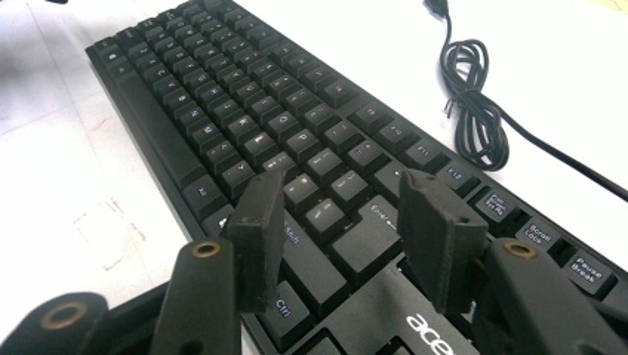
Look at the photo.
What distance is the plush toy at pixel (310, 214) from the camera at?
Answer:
I don't see a plush toy.
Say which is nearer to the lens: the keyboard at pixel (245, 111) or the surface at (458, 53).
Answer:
the keyboard at pixel (245, 111)
